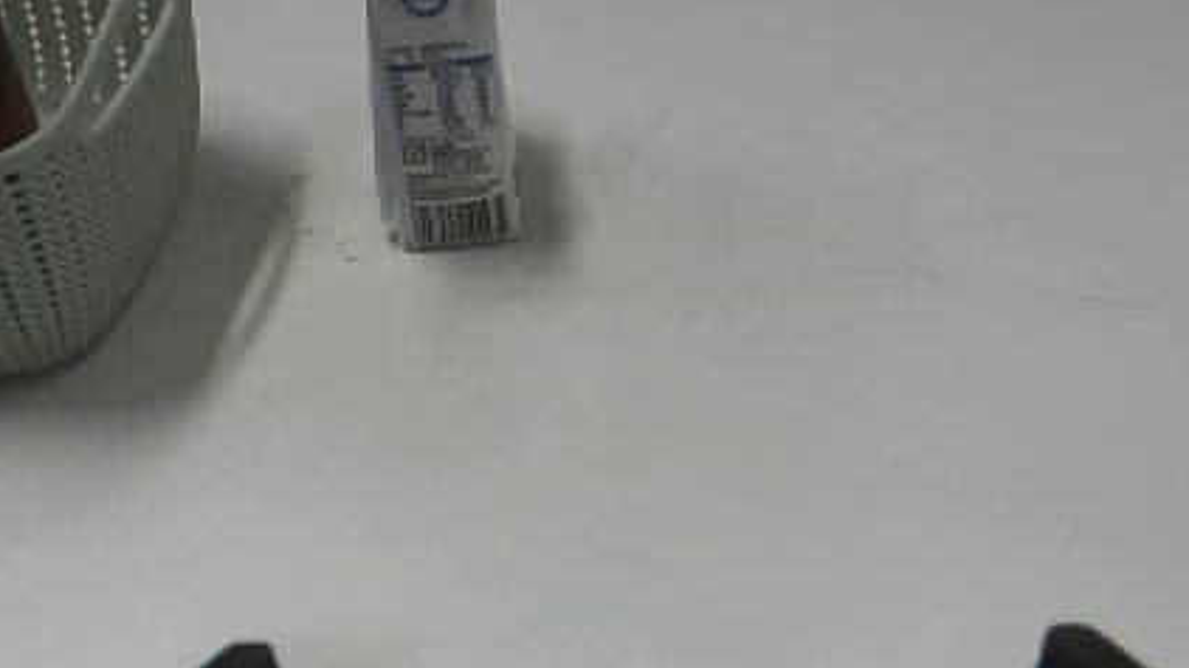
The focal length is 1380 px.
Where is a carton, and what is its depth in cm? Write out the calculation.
Pixel: (438, 49)
Endpoints: (366, 46), (498, 36)
Apparent span = √((498 - 366)² + (46 - 36)²) = 132 px
Real span ≈ 3.8 cm
Depth = focal length · real span / apparent span = 1380 · 3.8 / 132 = 39.7 cm
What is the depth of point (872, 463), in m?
0.415
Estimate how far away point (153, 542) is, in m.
0.388
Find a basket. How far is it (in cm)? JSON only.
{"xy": [1, 176], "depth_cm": 35.3}
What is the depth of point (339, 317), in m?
0.445
